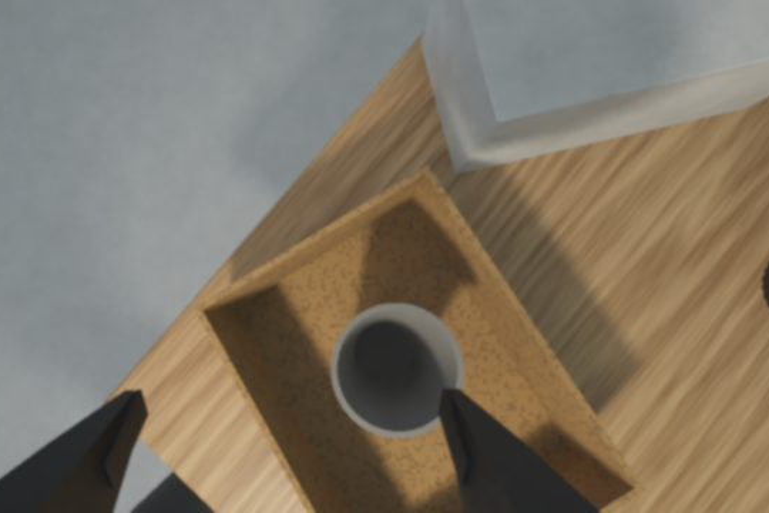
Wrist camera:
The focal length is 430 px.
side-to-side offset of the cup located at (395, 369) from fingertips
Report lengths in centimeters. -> 5.9 right
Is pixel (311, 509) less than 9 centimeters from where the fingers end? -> no
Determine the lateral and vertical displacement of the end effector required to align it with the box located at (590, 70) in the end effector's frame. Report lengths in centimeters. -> 14.9 right, then 8.8 up
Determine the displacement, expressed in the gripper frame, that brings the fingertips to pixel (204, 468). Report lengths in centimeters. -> 7.3 left, then 16.2 down, then 8.9 forward
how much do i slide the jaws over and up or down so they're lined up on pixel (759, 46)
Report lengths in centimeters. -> 23.2 right, then 9.9 up
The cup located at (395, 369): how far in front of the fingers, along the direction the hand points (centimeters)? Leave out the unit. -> 11.6
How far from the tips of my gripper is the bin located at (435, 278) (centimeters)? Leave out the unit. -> 18.4
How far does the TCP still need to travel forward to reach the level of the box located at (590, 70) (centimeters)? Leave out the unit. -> 13.9
